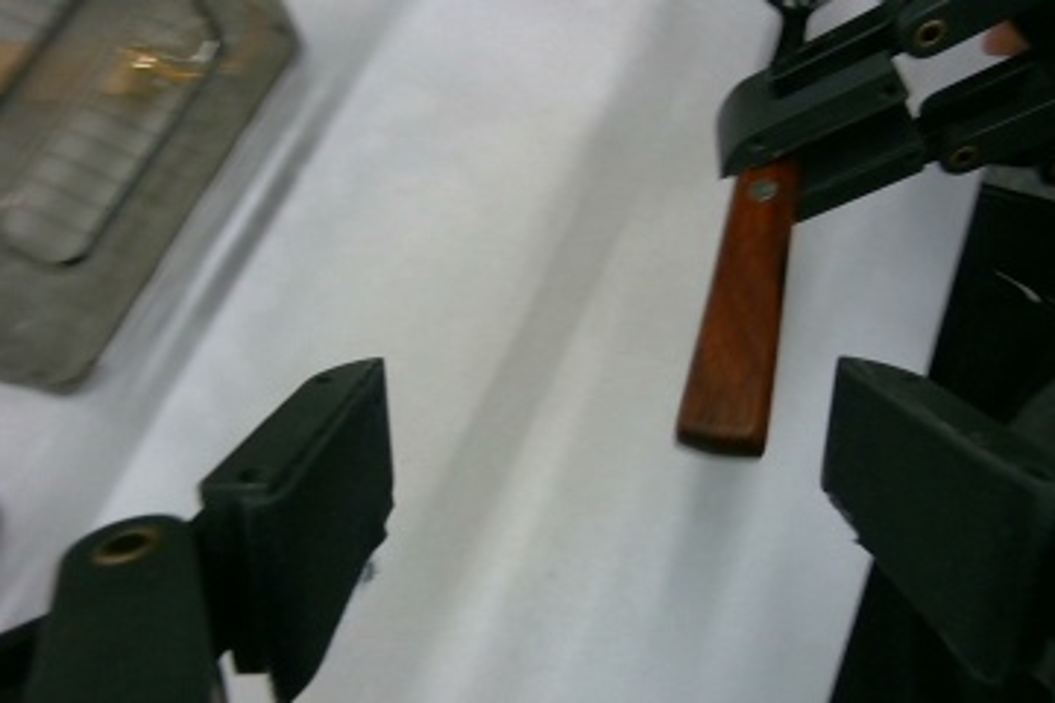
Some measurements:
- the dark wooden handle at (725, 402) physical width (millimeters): 14
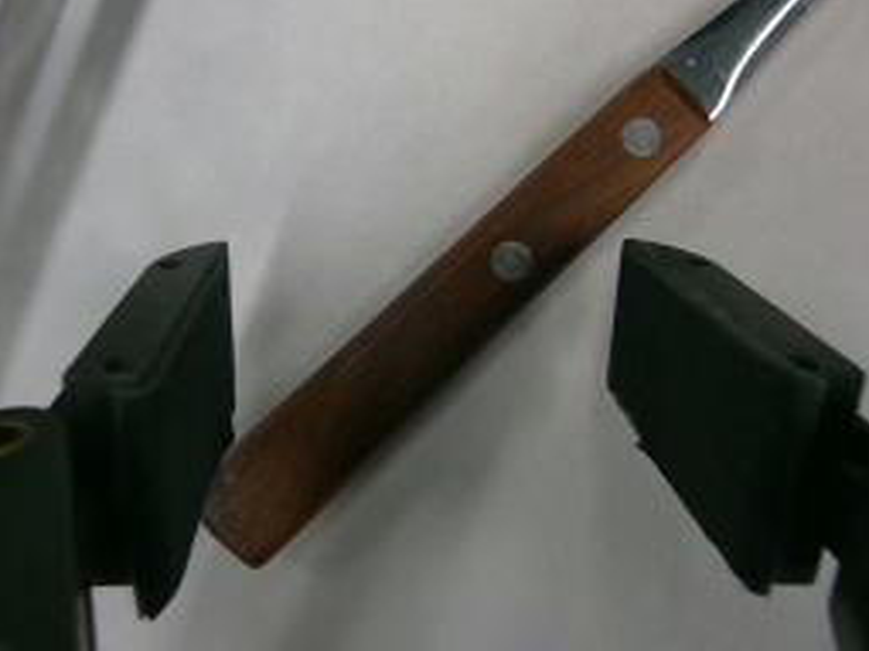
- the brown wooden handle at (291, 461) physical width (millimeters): 13
